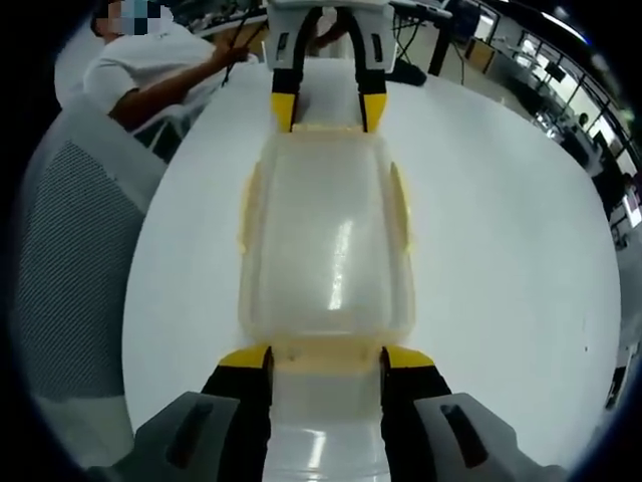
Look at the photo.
Could you estimate how far the surface at (221, 281) is from the camera in m?
0.139 m
How far from the camera would you say the surface at (442, 240) is in m?
0.150 m
From where this photo was taken, how far away is the surface at (372, 102) in m?
0.151 m
What distance separates the surface at (396, 129) from the camera in m?
0.194 m
Estimate the distance from the camera to the surface at (500, 261). Measure in m.
0.143 m
the surface at (426, 241) further than 0.3 m from cam
No
dist the surface at (442, 240) to the surface at (500, 261) in m?
0.068 m
